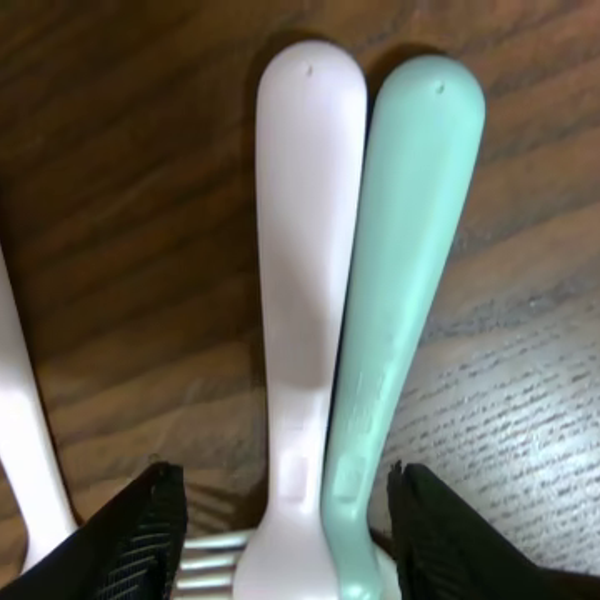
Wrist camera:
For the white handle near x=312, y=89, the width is 2cm.
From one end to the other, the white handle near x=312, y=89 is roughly 10cm.
